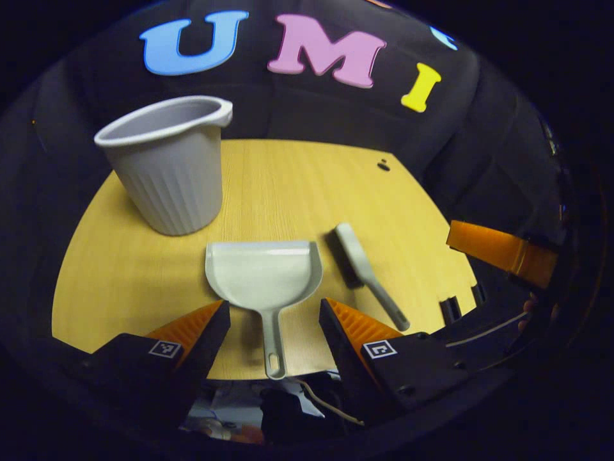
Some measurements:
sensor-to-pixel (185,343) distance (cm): 6.5
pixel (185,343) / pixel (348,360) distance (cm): 7.8
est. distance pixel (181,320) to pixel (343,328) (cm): 9.0
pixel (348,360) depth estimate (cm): 8.1
